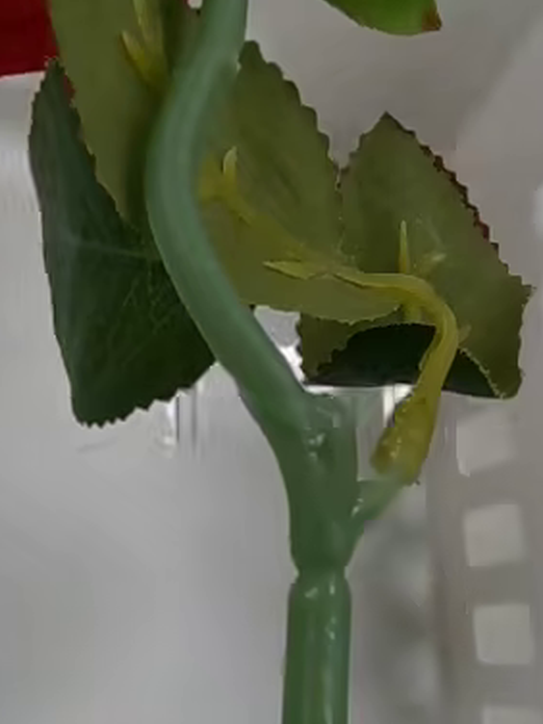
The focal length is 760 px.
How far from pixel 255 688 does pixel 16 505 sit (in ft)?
0.243

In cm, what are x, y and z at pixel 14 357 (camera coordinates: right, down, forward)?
(-6.5, -0.1, 19.3)

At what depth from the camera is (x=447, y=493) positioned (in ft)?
0.680

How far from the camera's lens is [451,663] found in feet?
0.630

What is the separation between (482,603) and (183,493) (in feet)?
0.267

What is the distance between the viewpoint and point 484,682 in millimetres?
180

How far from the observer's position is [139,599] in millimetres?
178

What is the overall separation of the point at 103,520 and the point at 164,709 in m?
0.048

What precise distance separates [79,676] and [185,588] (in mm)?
33

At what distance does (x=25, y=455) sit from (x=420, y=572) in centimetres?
11.1

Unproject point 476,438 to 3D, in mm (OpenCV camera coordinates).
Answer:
(54, 20, 200)

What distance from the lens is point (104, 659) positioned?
169mm

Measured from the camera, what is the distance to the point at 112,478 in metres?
0.190

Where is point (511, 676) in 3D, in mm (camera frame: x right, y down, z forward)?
(57, 75, 173)

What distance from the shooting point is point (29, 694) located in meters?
0.162

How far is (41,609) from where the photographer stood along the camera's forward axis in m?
0.169

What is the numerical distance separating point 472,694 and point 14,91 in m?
0.203

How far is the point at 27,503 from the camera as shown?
181 mm
